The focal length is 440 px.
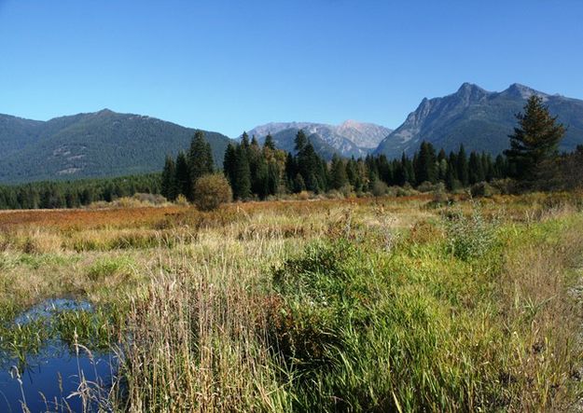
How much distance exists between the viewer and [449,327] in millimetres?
3275

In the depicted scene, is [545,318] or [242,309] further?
[242,309]

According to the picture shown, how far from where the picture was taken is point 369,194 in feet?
177

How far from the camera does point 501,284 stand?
5.15 meters

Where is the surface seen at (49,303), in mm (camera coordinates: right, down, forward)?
(-3824, 1536, 6957)

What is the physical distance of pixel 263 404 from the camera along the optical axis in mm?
3092

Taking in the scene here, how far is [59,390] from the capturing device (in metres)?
4.15

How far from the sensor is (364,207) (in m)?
25.0

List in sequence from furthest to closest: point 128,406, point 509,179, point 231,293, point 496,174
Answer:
point 496,174, point 509,179, point 231,293, point 128,406

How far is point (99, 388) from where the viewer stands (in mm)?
3537

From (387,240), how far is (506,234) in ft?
11.2

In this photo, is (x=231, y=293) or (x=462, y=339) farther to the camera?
(x=231, y=293)

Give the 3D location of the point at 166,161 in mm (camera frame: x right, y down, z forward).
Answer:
(-18504, -6628, 65062)

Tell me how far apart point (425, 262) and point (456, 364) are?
10.5ft

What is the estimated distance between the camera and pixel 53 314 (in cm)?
609

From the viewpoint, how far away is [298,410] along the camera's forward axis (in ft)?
10.5

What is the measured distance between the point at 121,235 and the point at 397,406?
497 inches

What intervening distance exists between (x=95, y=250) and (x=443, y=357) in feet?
37.6

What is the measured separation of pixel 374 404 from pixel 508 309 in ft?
6.54

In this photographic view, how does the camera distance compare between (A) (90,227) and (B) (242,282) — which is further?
(A) (90,227)

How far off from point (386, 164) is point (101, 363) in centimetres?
7534

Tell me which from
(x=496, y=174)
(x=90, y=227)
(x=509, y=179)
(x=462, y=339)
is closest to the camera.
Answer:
(x=462, y=339)

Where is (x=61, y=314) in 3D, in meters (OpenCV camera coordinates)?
(-3.14, 1.47, 5.99)
